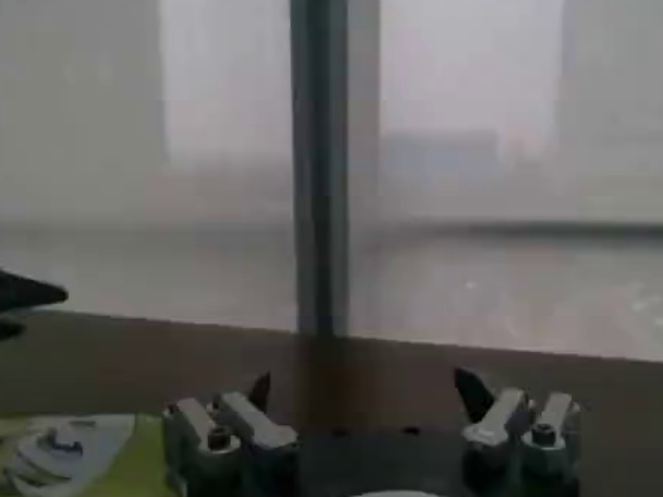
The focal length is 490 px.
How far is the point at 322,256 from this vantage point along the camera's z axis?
0.619 meters

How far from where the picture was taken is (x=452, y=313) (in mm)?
602

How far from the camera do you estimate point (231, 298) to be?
2.155 ft

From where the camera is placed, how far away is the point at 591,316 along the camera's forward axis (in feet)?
1.875

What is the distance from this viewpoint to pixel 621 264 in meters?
0.560

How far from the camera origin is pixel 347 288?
0.622 metres

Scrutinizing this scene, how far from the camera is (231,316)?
2.156 ft

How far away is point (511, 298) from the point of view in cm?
58.6

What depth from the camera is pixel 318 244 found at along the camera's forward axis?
0.618m
